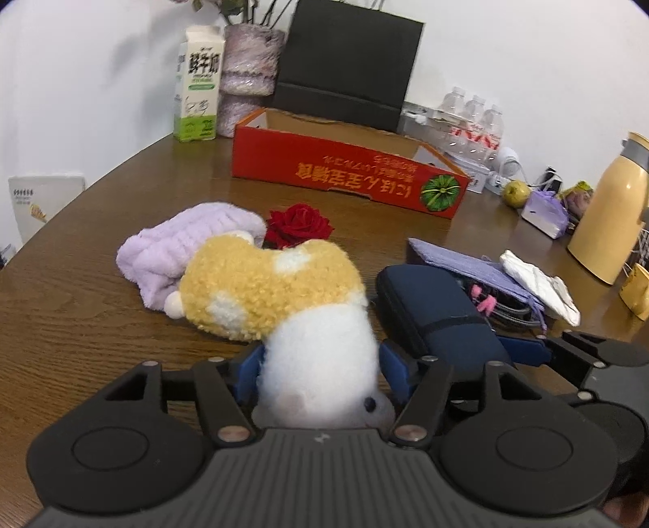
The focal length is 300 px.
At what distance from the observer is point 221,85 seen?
1.563 feet

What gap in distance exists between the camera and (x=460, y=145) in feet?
2.089

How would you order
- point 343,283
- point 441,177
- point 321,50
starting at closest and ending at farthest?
point 343,283 < point 441,177 < point 321,50

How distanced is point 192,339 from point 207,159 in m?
0.351

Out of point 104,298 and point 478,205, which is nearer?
point 104,298

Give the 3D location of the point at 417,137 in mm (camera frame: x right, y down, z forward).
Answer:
(201, -284, 578)

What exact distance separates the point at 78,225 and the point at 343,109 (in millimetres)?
497

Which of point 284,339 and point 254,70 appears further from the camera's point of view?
point 254,70

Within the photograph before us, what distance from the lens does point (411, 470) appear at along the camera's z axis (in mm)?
47

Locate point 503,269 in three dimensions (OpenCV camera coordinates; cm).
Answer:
(18.6, -0.1, 27.2)

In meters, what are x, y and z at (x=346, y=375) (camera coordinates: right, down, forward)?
(0.009, 0.040, 0.111)

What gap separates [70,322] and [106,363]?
0.159 ft

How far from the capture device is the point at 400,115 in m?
0.551

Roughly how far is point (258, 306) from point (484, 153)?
29.36 inches

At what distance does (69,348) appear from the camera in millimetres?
131

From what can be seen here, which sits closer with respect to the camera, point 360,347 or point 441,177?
point 360,347

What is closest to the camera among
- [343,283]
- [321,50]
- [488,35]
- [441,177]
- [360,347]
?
[360,347]

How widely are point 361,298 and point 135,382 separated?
0.349 feet

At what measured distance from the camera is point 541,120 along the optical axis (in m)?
0.627

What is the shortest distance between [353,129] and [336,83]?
100 millimetres

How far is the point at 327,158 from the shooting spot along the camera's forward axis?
14.26 inches

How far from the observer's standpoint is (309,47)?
460 millimetres

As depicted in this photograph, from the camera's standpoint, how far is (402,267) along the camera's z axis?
0.226 metres
